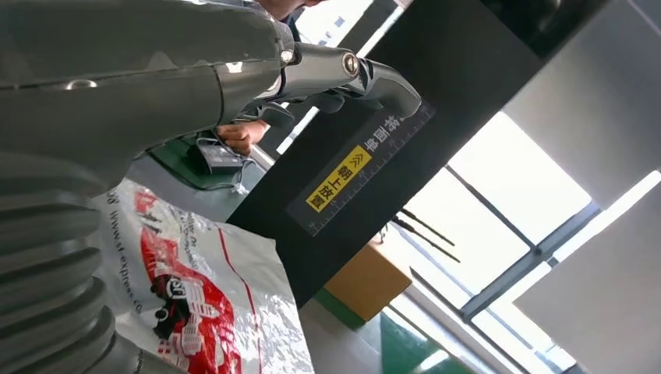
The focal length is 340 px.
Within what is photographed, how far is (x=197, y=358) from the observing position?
7.76 inches

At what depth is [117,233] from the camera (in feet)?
0.76

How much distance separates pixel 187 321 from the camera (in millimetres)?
208

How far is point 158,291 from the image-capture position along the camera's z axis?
0.21m
